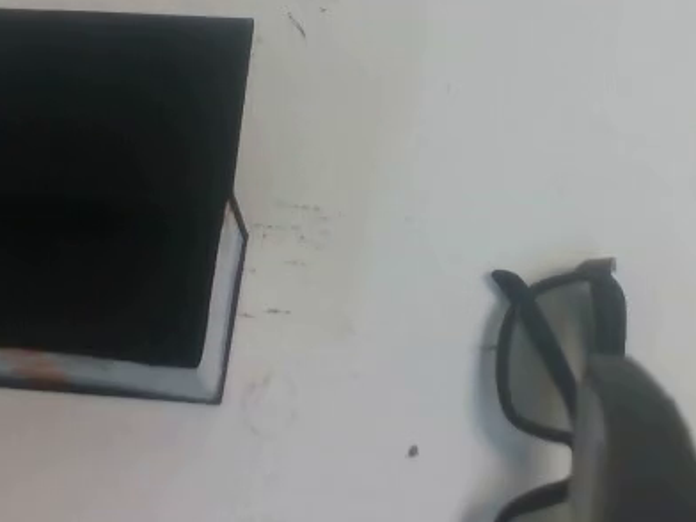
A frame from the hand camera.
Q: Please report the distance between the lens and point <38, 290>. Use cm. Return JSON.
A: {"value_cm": 35.4}
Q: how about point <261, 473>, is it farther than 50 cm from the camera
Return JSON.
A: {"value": false}
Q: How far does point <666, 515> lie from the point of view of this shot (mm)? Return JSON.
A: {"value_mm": 83}
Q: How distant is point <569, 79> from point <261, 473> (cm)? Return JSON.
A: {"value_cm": 19.6}
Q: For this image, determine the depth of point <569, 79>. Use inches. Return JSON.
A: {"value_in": 16.8}
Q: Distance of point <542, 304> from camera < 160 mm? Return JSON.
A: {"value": false}
